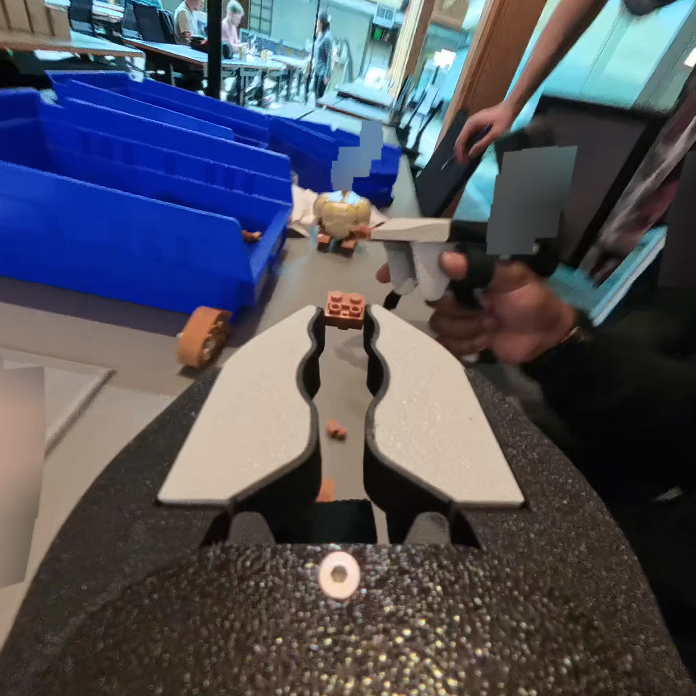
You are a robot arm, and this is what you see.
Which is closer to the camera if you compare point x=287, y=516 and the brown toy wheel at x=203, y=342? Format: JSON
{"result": "point x=287, y=516"}
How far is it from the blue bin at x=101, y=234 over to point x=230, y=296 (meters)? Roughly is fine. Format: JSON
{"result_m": 0.10}
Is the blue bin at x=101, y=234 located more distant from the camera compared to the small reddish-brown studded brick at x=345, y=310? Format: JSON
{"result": true}
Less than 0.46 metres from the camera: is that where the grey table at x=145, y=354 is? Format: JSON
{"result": true}
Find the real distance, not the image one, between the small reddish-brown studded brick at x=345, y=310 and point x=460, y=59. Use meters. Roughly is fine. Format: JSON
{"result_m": 5.88}
